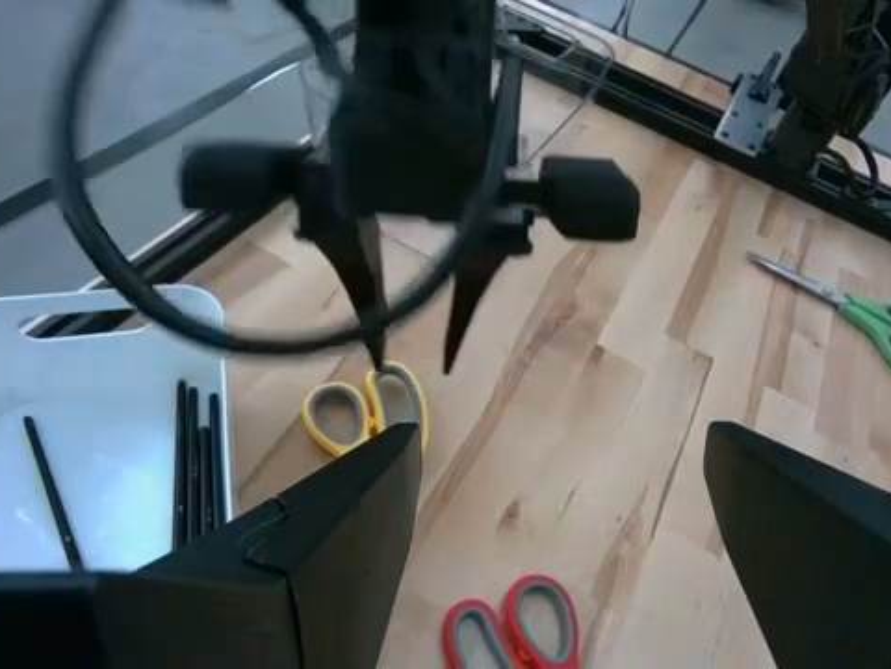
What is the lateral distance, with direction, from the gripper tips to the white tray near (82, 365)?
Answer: The side-to-side move that centers the gripper on the white tray near (82, 365) is 25.1 centimeters left.
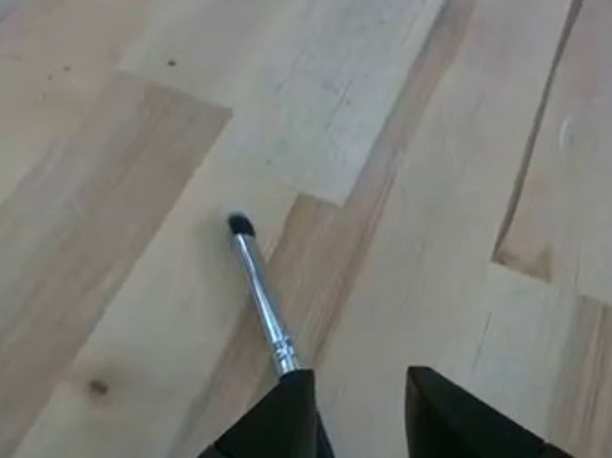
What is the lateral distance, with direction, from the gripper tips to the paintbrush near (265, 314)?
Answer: The side-to-side move that centers the gripper on the paintbrush near (265, 314) is 2.3 centimeters left.
